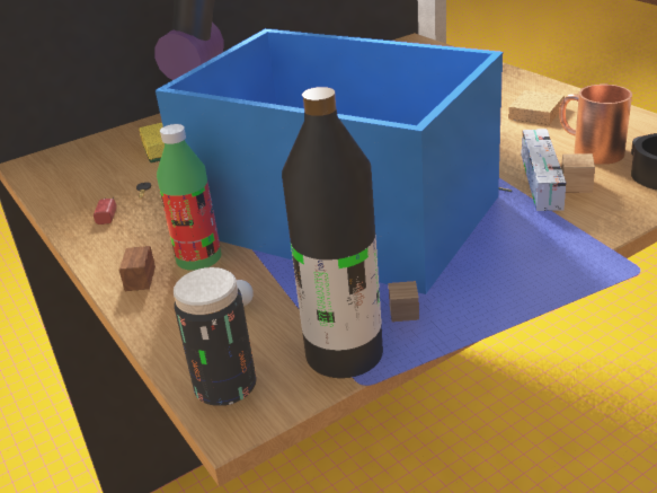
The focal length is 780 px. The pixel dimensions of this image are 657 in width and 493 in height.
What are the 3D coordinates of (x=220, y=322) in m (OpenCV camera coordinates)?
(-0.106, 0.074, 0.771)

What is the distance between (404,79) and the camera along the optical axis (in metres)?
1.114

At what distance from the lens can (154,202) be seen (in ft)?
4.029

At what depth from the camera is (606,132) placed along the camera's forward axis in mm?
1177

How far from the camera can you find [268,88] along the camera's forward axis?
1.227 m

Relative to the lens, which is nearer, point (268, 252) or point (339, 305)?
point (339, 305)

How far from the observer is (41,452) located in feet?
6.858

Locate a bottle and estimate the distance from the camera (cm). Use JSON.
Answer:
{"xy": [333, 241], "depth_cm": 75.7}

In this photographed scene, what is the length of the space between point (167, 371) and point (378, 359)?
0.239 metres

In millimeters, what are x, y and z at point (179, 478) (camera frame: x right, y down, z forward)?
(-373, 582, 1975)

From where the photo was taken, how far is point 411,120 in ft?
3.748

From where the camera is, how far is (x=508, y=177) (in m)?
1.197

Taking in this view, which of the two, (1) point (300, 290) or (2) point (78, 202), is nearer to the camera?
(1) point (300, 290)

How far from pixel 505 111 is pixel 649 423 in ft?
3.397

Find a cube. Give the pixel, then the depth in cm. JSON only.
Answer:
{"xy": [578, 173], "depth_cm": 112.2}

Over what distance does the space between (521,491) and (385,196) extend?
1195 millimetres

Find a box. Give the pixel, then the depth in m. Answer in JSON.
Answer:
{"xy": [535, 107], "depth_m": 1.346}

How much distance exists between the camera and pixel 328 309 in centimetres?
80.3

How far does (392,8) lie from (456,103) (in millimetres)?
903
